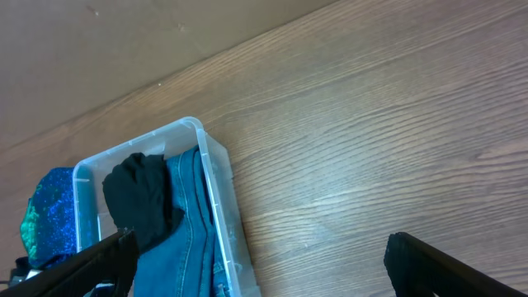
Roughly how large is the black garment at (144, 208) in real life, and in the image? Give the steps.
True size ≈ 16.2 cm
Endpoints: (127, 158), (157, 244)
Size in pixels = √((157 - 127)² + (244 - 158)²) = 91 px
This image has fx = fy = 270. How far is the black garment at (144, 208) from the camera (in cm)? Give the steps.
Depth = focal length · true size / size in pixels = 270 · 16.2 / 91 = 48.1 cm
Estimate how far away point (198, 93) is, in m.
0.613
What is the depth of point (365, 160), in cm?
46.9
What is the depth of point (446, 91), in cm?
45.1
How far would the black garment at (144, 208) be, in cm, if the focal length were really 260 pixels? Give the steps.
Depth = focal length · true size / size in pixels = 260 · 16.2 / 91 = 46.3 cm
